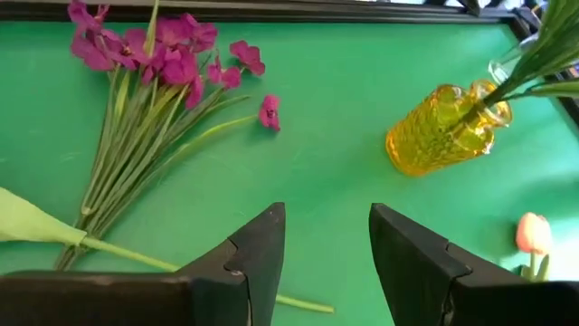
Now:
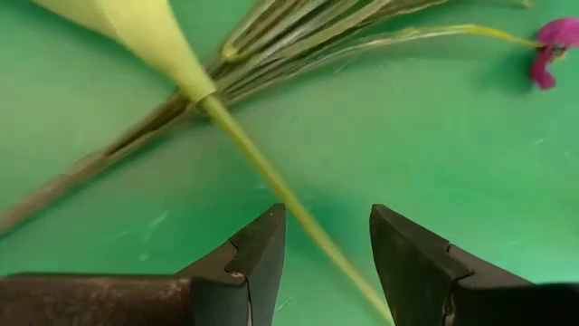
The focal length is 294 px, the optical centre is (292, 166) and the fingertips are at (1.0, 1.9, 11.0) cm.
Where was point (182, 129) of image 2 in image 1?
[79, 264]
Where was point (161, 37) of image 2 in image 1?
[41, 224]
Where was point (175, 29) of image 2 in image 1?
[48, 216]
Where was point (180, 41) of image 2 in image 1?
[53, 221]
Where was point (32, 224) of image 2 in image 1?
out of view
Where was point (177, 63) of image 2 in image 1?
[58, 232]
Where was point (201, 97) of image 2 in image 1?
[80, 240]
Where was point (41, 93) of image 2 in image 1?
out of view
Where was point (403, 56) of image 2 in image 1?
[193, 156]
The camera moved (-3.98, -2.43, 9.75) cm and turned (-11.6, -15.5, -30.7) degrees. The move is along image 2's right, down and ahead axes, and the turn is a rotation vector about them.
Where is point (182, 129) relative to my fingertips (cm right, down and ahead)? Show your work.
In image 1: (79, 264)
Lens distortion: small
Corrected for the turn = (79, 264) rotated by (11.6, 15.5, 30.7) degrees = (179, 111)
Parallax in y = 111 - 129 = -18 px
Pixels from centre = 111 - 166 = -55 px
Depth = (focal length × move down - pixels from centre × move ahead) / parallax = (294 × (-2.43) - (-55) × 9.75) / (-18) = (-714.42 - (-536.25)) / (-18) = -178.17 / (-18) = 9.9 cm
Right of the camera = (x - centre x) × depth / focal length = (182 - 292) × 9.9 / 294 = -3.7 cm
Down from the camera = (y - centre y) × depth / focal length = (129 - 166) × 9.9 / 294 = -1.2 cm
Offset = (right, down, depth) - fingertips = (-3.7, -1.2, 9.9) - (1.0, 1.9, 11.0) = (-4.7, -3.1, -1.1) cm
Between the fingers? no
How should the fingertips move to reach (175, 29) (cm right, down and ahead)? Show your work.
In image 1: (48, 216)
Lens distortion: small
Corrected for the turn = (48, 216) rotated by (11.6, 15.5, 30.7) degrees = (175, 61)
Parallax in y = 61 - 29 = 32 px
Pixels from centre = 61 - 166 = -105 px
Depth = (focal length × move down - pixels from centre × move ahead) / parallax = (294 × (-2.43) - (-105) × 9.75) / 32 = (-714.42 - (-1023.75)) / 32 = 309.33 / 32 = 9.7 cm
Right of the camera = (x - centre x) × depth / focal length = (175 - 292) × 9.7 / 294 = -3.9 cm
Down from the camera = (y - centre y) × depth / focal length = (29 - 166) × 9.7 / 294 = -4.5 cm
Offset = (right, down, depth) - fingertips = (-3.9, -4.5, 9.7) - (1.0, 1.9, 11.0) = (-4.9, -6.4, -1.3) cm
Between the fingers? no
